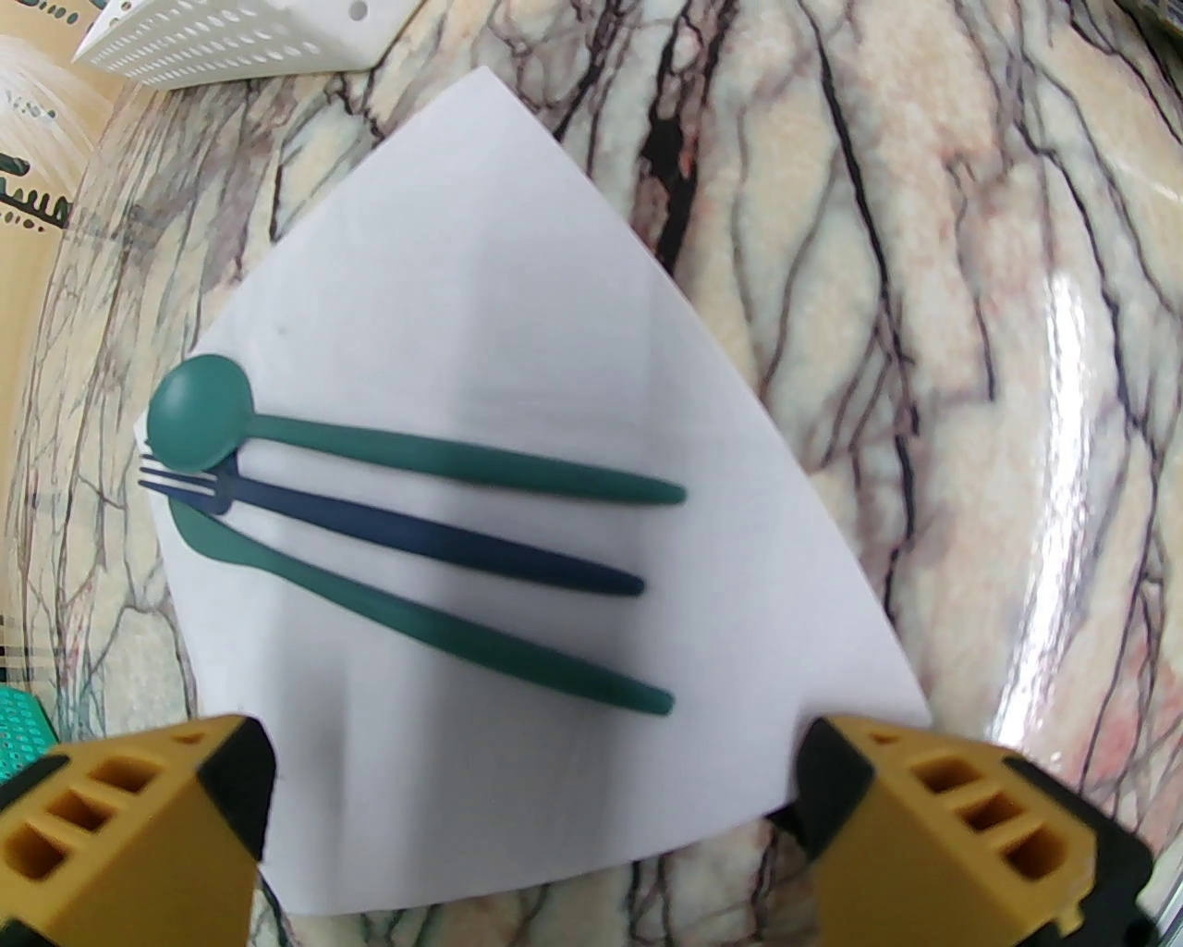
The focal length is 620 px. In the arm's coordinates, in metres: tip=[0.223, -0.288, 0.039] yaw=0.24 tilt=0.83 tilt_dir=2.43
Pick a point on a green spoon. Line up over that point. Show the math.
Green spoon: pixel (462, 639)
Spot straight below the gripper: (580, 706)
Offset right in the image ≈ -0.028 m
Offset up in the image ≈ 0.013 m
Image right, in the arm's axes = (cos(yaw), sin(yaw)) = (cos(0.24), sin(0.24)) = (0.971, 0.238)
Image up, in the arm's axes = (-sin(yaw), cos(yaw)) = (-0.238, 0.971)
Move = offset right × image right + offset up × image up = -0.028 × (0.971, 0.238) + 0.013 × (-0.238, 0.971) = (-0.030, 0.006) m
Target = tip + move = (0.223, -0.288) + (-0.030, 0.006) = (0.193, -0.282) m
Distance to move = √((-0.030)² + 0.006²) = 0.031 m
Lined up already (within 0.02 m)? 0.031 ≥ 0.02, so no
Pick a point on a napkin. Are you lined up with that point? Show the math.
Napkin: pixel (466, 290)
Spot straight below the gripper: (580, 706)
Offset right in the image ≈ -0.027 m
Offset up in the image ≈ 0.092 m
Image right, in the arm's axes = (cos(yaw), sin(yaw)) = (cos(0.24), sin(0.24)) = (0.971, 0.238)
Image up, in the arm's axes = (-sin(yaw), cos(yaw)) = (-0.238, 0.971)
Move = offset right × image right + offset up × image up = -0.027 × (0.971, 0.238) + 0.092 × (-0.238, 0.971) = (-0.048, 0.083) m
Target = tip + move = (0.223, -0.288) + (-0.048, 0.083) = (0.175, -0.205) m
Distance to move = √((-0.048)² + 0.083²) = 0.096 m
Lined up (within 0.02 m)? 0.096 ≥ 0.02, so no
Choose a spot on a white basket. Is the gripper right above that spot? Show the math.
White basket: pixel (166, 44)
Spot straight below the gripper: (580, 706)
Offset right in the image ≈ -0.172 m
Offset up in the image ≈ 0.250 m
Image right, in the arm's axes = (cos(yaw), sin(yaw)) = (cos(0.24), sin(0.24)) = (0.971, 0.238)
Image up, in the arm's axes = (-sin(yaw), cos(yaw)) = (-0.238, 0.971)
Move = offset right × image right + offset up × image up = -0.172 × (0.971, 0.238) + 0.250 × (-0.238, 0.971) = (-0.227, 0.202) m
Target = tip + move = (0.223, -0.288) + (-0.227, 0.202) = (-0.004, -0.086) m
Distance to move = √((-0.227)² + 0.202²) = 0.304 m
Lined up (within 0.02 m)? 0.304 ≥ 0.02, so no
